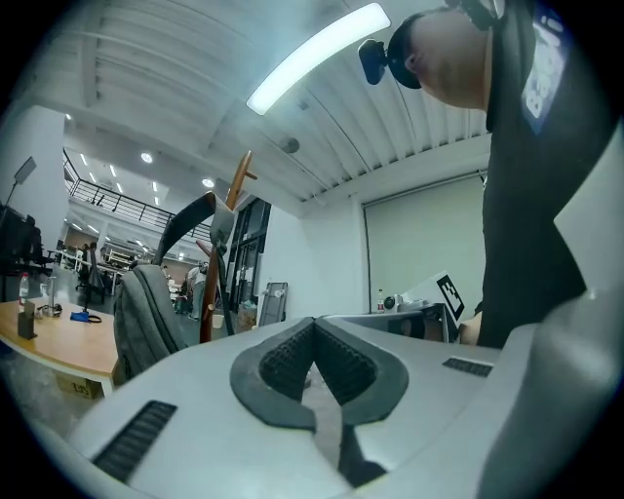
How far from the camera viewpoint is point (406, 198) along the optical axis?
5.830 feet

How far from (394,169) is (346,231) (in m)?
1.095

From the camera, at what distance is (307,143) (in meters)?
1.553

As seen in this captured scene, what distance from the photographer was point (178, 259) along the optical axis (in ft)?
14.925

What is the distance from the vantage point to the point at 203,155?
1.448 metres

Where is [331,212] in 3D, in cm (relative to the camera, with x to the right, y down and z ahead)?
(30.1, -57.5, 237.1)

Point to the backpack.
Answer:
[147, 313]

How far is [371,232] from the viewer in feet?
6.594

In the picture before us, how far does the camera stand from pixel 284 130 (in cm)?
137.5

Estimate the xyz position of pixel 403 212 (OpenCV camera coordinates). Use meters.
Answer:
(1.213, -0.469, 1.769)

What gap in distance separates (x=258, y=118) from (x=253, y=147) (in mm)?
426

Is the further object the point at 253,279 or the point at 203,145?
the point at 253,279

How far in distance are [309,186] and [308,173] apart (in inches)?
11.75

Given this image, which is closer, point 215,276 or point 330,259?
point 215,276

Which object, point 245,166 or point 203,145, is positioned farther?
point 203,145

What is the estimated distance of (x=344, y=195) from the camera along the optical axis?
2.168 metres

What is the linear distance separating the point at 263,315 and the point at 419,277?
8.644 ft

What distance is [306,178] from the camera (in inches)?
85.08
